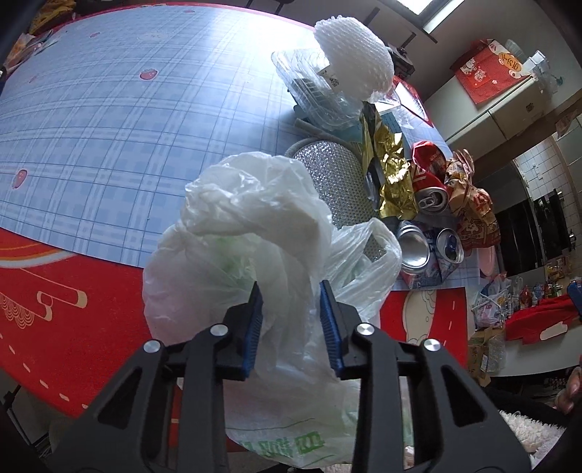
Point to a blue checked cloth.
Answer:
[109, 109]

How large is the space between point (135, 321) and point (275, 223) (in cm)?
13.1

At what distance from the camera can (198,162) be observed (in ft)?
0.593

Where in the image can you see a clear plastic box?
(317,91)

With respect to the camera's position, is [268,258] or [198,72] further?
[198,72]

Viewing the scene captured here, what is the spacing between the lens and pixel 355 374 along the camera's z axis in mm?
64

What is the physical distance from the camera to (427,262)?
0.219 metres

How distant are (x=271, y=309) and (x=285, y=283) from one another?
0.051ft

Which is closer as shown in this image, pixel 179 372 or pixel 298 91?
pixel 179 372

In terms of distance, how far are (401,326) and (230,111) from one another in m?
0.300

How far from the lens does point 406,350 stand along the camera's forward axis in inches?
2.75

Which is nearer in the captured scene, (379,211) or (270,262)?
(270,262)

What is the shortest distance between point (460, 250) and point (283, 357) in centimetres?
27.9

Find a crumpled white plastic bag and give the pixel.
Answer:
(251, 233)

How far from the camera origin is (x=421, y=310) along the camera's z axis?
0.745 ft

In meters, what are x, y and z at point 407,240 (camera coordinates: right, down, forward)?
(0.130, 0.008, 0.227)

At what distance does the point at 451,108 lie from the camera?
1127 mm

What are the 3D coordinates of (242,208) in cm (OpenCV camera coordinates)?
(-2.0, -1.0, 8.9)

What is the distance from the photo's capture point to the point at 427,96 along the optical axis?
4.578 feet

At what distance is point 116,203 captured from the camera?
142 mm
